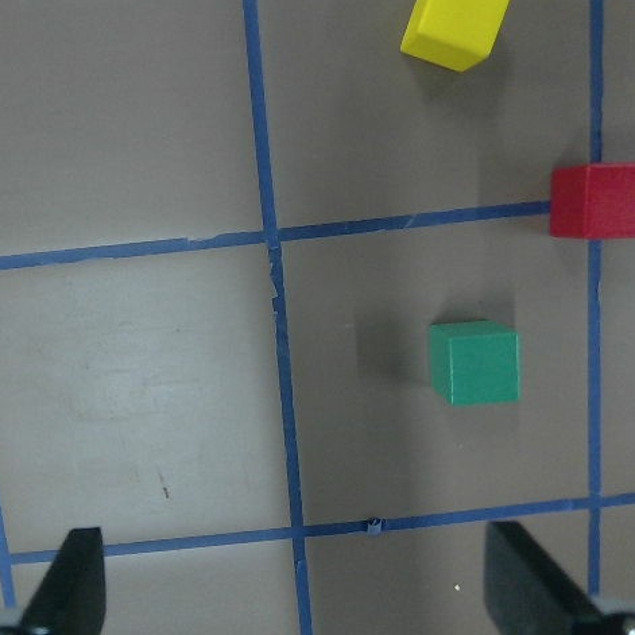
Determine the axial distance between the fingertips and the red block.
A. 26.5 cm B. 179.9 cm C. 50.1 cm D. 95.0 cm
A
In the wrist view, how should the gripper be shifted to sit in line with the red block?
A. left by 22.7 cm, then down by 10.6 cm B. left by 22.7 cm, then up by 10.6 cm C. right by 22.7 cm, then down by 10.6 cm D. right by 22.7 cm, then up by 10.6 cm
D
